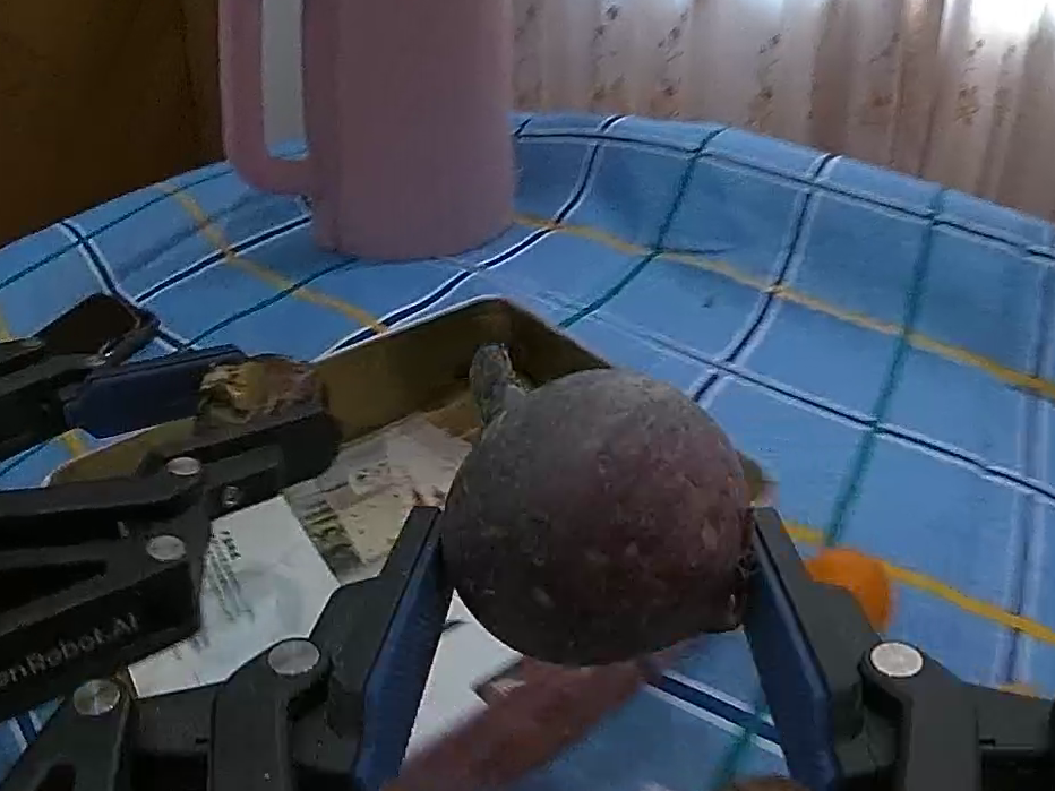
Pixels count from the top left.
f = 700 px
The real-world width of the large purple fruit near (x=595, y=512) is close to 0.05 m.
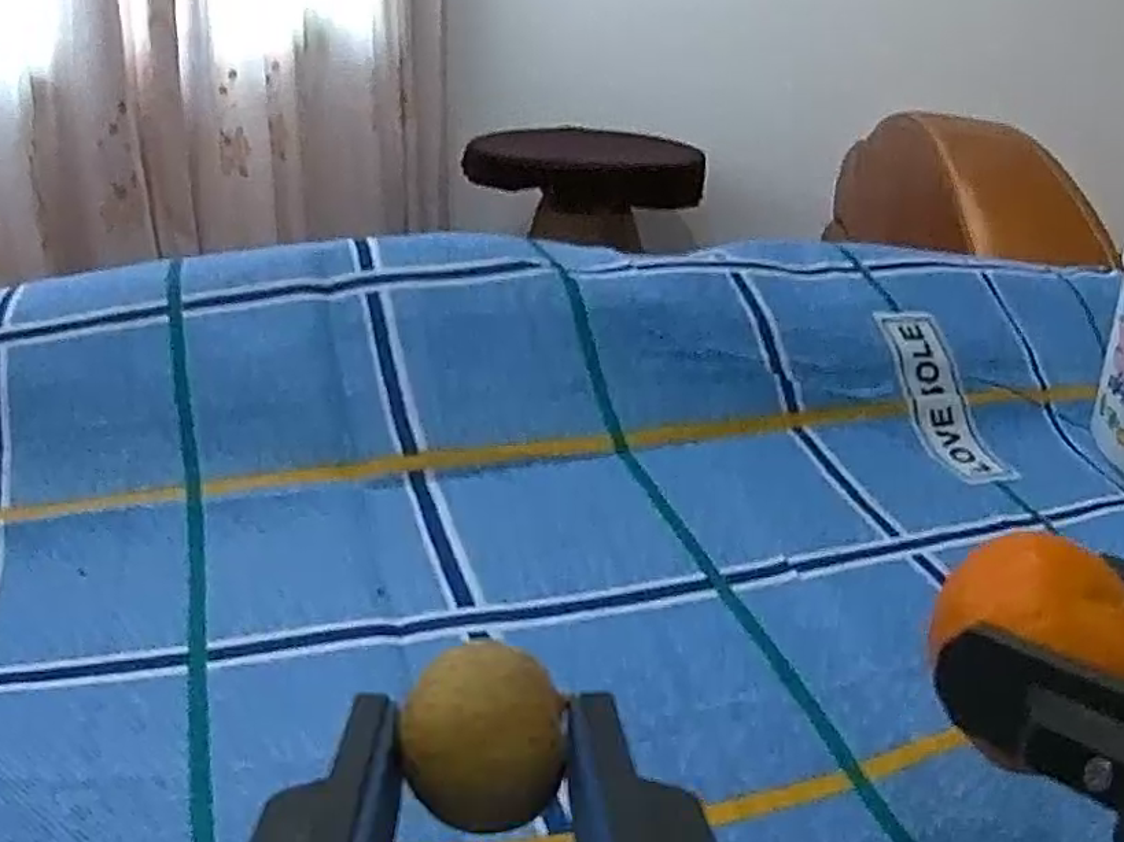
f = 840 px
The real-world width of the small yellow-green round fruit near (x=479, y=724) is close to 0.02 m.
